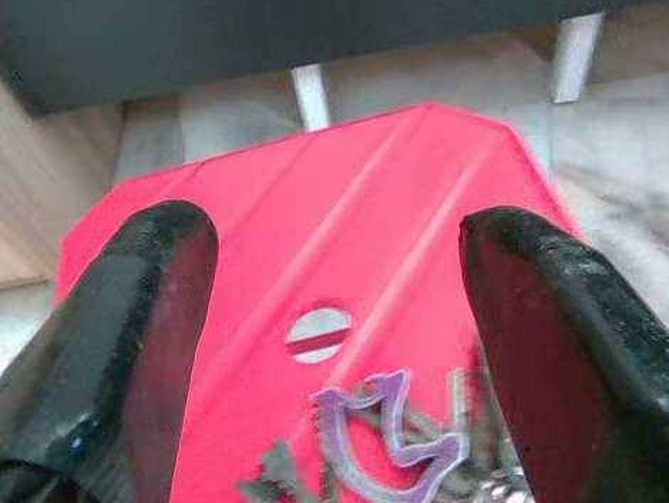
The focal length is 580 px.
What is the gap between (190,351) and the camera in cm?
8.0

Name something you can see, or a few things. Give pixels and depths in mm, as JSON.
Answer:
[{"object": "purple carabiner", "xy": [385, 432], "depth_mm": 206}]

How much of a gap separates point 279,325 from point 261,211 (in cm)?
6.4

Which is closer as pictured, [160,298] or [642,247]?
[160,298]

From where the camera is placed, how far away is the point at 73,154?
804 millimetres

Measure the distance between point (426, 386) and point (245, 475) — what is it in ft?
0.24

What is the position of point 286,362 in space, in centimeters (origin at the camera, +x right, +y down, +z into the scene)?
(-2.0, 4.5, 23.2)

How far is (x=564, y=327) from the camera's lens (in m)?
0.07

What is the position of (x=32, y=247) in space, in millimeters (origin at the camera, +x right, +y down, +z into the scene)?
(-372, -5, 686)

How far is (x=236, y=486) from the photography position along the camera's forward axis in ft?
0.67

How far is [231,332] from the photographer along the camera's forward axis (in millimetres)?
243

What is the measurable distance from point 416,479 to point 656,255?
66.7 centimetres

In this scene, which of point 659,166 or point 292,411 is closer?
point 292,411

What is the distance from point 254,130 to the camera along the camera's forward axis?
0.98m

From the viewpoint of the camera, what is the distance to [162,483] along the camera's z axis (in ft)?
0.23

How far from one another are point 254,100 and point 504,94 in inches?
17.02

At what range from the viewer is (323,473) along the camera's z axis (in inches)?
7.95

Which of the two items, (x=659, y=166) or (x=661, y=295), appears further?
(x=659, y=166)
